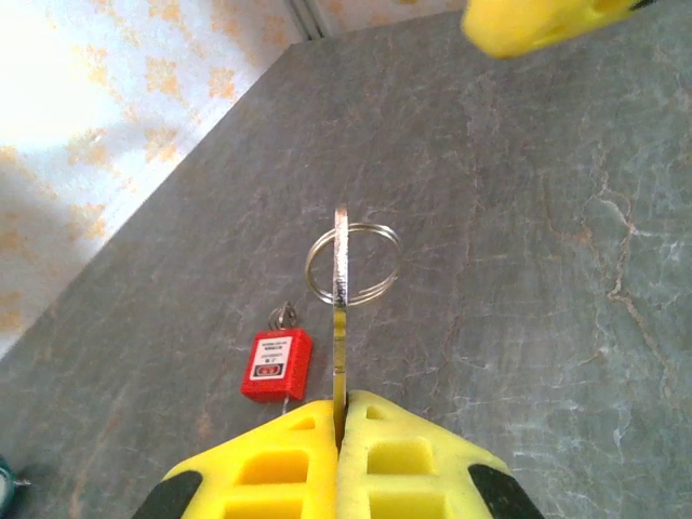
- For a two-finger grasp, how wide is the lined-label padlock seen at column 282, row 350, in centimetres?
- Probably around 4.1 cm.
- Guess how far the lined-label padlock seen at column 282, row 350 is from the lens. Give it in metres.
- About 0.286 m.
